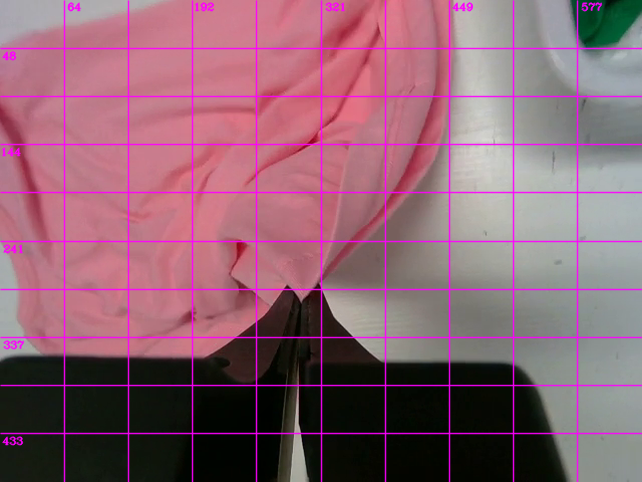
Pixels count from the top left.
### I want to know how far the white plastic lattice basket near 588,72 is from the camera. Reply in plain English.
The depth of the white plastic lattice basket near 588,72 is 0.171 m.

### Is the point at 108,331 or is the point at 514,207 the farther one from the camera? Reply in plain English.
From the camera's viewpoint, the farther of the point at 108,331 and the point at 514,207 is the point at 108,331.

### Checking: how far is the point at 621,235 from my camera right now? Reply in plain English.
From the lens, the point at 621,235 is about 0.260 m away.

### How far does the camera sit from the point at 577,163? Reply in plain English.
The range from the camera to the point at 577,163 is 0.264 m.

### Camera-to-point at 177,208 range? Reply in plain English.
The z-distance from the camera to the point at 177,208 is 0.349 m.

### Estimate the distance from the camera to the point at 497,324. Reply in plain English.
The point at 497,324 lies at roughly 0.287 m from the camera.

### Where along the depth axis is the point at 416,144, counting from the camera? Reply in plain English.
The point at 416,144 sits 0.275 m from the camera.

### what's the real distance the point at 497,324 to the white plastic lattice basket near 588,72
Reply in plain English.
Taking depth into account, the point at 497,324 and the white plastic lattice basket near 588,72 are 0.178 m apart.

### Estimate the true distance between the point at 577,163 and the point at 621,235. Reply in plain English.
Measured in 3D, the distance from the point at 577,163 to the point at 621,235 is 0.056 m.

